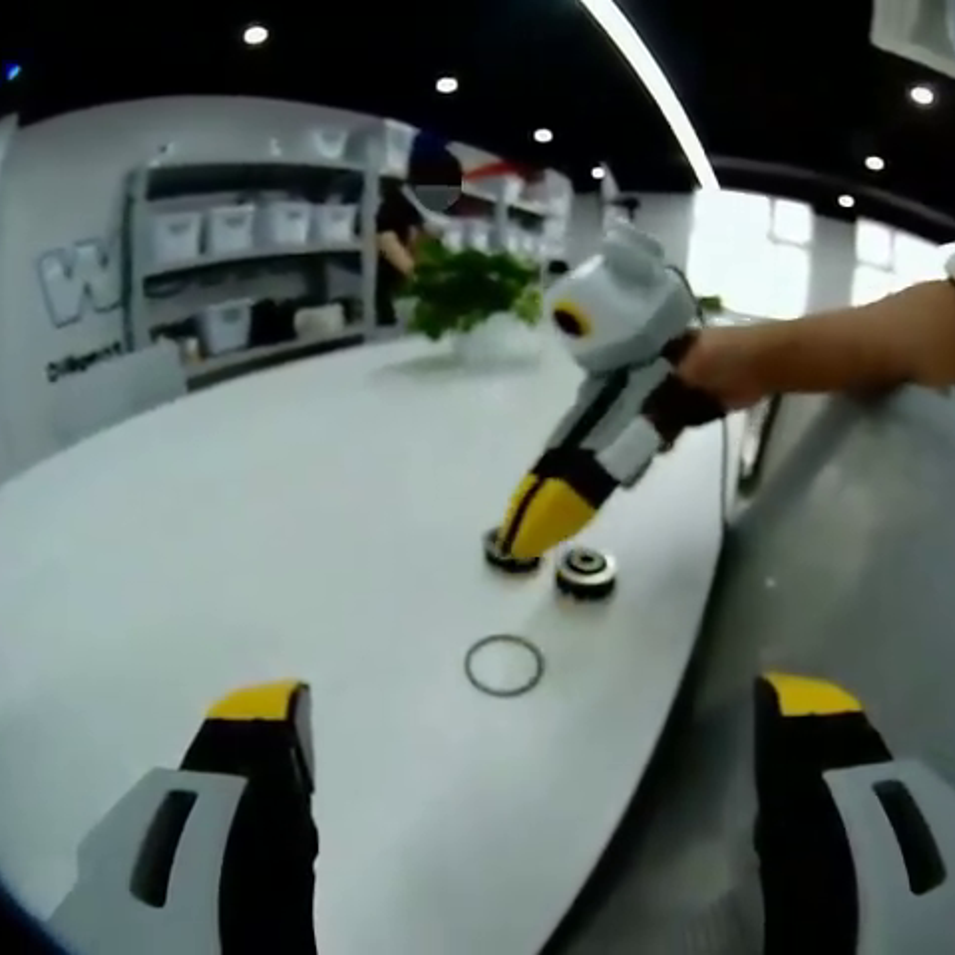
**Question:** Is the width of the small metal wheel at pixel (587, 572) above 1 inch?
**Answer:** Yes.

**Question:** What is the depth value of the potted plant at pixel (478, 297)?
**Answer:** Approx. 32.6 inches.

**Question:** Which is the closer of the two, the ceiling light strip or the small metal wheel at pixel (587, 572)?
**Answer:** The small metal wheel.

